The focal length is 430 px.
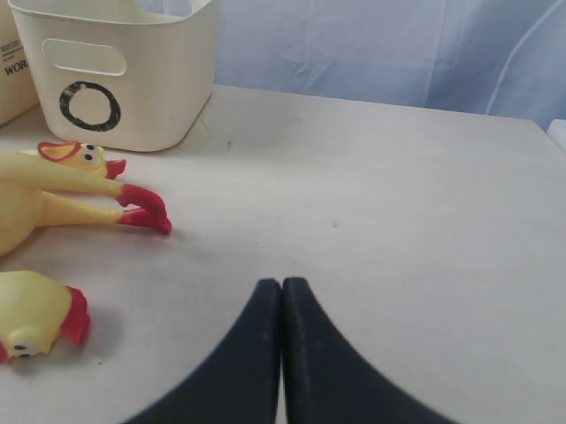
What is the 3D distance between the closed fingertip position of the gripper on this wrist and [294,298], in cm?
2.0

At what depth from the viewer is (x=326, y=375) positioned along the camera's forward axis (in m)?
0.071

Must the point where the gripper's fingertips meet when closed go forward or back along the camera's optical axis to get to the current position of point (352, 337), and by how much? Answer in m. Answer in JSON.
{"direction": "forward", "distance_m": 0.196}

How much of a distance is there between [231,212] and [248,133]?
16.4 centimetres

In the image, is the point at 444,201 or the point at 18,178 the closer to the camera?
the point at 18,178

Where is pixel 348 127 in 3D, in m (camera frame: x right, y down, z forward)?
(0.091, -0.091, 0.598)

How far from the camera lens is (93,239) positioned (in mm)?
374

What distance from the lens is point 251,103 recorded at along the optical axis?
0.631m

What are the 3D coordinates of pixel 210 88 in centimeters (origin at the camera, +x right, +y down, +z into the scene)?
(-10.1, -14.9, 61.8)

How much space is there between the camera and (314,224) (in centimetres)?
41.7

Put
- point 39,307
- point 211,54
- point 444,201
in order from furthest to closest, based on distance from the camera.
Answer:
point 211,54 → point 444,201 → point 39,307

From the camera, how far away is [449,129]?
620mm

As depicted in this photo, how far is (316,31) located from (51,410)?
0.655 meters

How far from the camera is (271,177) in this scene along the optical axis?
0.478 meters

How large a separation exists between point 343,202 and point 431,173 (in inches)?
5.31

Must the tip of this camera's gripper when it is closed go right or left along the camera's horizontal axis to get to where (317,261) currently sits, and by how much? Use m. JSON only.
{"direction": "right", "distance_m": 0.031}

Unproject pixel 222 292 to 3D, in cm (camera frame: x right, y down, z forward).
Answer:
(-4.6, 7.7, 33.9)

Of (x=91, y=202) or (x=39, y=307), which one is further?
(x=91, y=202)

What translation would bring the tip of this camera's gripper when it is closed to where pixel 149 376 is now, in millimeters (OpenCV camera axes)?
(-84, 84, 159)

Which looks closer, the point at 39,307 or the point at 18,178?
the point at 39,307

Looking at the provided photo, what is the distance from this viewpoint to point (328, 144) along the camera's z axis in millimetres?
553

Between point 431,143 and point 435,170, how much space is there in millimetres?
71

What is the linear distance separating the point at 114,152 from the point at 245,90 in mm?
247

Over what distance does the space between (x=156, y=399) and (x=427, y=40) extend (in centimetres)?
67.1

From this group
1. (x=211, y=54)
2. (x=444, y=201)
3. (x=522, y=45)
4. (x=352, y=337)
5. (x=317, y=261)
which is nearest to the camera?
(x=352, y=337)

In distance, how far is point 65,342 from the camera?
29.3 centimetres

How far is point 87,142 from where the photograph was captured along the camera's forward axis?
1.597ft
